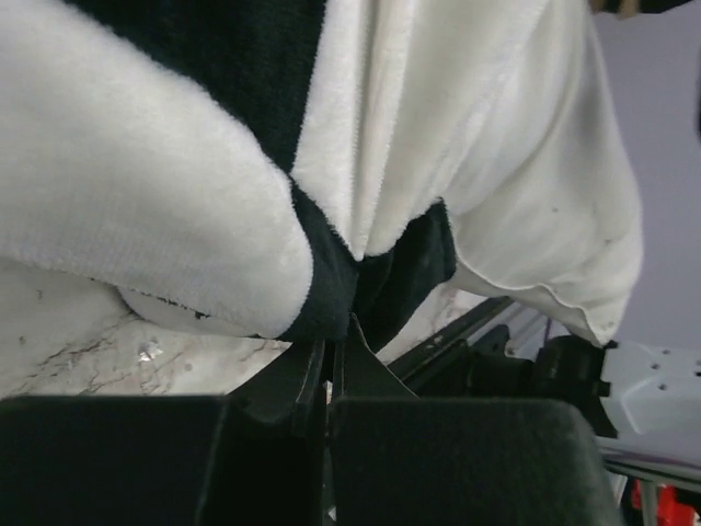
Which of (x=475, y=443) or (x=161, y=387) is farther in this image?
(x=161, y=387)

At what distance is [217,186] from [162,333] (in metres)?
0.196

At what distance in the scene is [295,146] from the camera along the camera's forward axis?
77 mm

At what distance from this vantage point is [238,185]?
0.232ft

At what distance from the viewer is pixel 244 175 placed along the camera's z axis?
71 millimetres

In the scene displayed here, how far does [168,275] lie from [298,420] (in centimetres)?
3.6

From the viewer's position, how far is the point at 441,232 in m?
0.123

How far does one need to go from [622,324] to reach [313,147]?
704 mm

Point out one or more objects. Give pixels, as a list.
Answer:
- pillow (548, 208)
- pillowcase (372, 274)

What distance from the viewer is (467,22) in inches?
3.56

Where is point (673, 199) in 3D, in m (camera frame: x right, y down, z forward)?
(0.422, -0.090, 0.561)

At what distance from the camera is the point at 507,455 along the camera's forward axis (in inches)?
1.21

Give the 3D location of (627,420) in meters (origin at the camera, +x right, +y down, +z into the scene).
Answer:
(0.219, 0.122, 0.341)

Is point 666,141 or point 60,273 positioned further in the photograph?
point 666,141

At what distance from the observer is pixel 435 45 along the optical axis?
0.092 m

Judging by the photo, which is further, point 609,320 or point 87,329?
point 609,320

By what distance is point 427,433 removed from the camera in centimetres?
3.2

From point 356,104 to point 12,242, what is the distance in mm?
63
